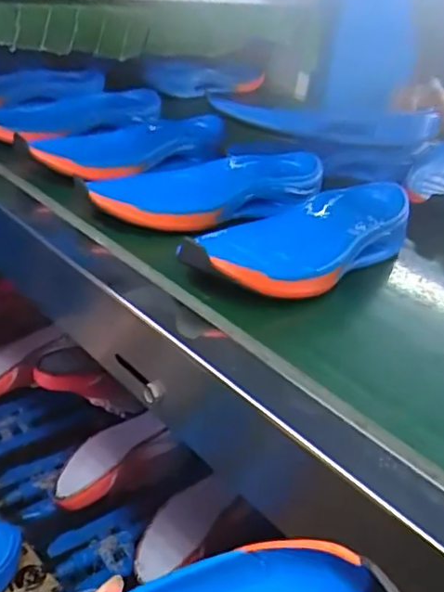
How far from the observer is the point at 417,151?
75.1 centimetres

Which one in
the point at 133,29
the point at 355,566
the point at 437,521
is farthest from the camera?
the point at 133,29

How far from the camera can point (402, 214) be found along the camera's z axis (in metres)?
0.580

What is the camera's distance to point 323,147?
2.452 feet

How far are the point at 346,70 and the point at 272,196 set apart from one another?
0.601m

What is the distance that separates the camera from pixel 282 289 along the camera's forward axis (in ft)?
1.554

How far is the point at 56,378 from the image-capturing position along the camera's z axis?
83.7 centimetres

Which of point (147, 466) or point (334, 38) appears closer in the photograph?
point (147, 466)

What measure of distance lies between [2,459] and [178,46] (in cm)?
68.3

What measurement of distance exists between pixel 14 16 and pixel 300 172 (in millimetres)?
432

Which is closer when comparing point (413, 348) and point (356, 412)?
point (356, 412)

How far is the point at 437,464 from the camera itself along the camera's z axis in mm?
346

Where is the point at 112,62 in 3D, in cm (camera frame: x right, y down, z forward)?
(-15.9, -33.5, 92.0)

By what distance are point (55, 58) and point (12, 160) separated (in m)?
0.275

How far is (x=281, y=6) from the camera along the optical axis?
105.4 centimetres

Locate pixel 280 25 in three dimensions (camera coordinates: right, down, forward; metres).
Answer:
(0.096, -0.441, 1.059)

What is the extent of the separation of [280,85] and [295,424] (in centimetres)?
89.8

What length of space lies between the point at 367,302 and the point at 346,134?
30.0 centimetres

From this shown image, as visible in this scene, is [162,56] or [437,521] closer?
[437,521]

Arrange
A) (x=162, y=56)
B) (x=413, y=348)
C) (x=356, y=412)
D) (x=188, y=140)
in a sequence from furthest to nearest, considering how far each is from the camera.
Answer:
(x=162, y=56), (x=188, y=140), (x=413, y=348), (x=356, y=412)

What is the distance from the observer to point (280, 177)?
2.102 ft

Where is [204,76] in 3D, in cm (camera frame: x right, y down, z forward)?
(-2.9, -36.1, 105.7)

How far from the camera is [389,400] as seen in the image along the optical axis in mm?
386
